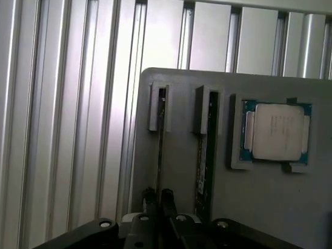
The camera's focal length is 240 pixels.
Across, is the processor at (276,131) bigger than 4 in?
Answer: no
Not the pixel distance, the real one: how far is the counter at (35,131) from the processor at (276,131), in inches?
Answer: ~7.4 in
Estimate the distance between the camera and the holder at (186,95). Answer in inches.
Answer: ~7.5 in
